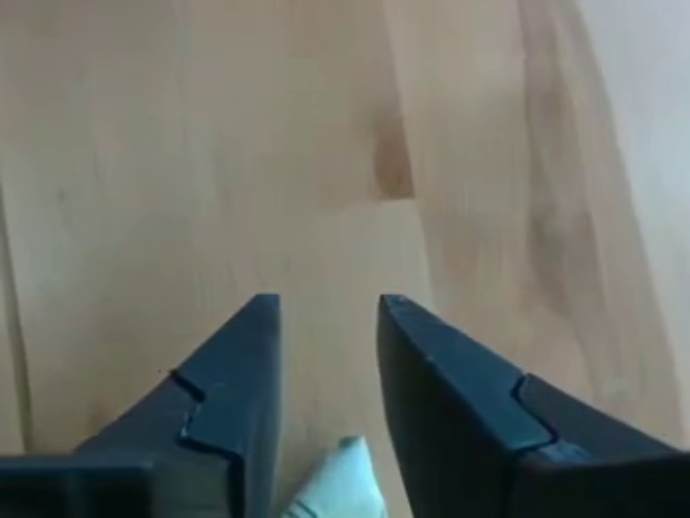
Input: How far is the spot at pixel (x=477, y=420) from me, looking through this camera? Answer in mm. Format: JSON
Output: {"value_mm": 71}
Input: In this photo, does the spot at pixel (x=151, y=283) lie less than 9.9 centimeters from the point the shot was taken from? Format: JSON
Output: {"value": false}
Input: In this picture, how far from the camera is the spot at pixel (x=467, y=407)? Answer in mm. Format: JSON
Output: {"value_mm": 73}
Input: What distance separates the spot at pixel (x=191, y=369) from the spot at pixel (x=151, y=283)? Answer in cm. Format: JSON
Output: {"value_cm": 5.5}
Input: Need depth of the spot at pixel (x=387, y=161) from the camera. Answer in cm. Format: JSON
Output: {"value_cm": 14.2}
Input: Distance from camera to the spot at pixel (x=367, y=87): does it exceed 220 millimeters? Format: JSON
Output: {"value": false}
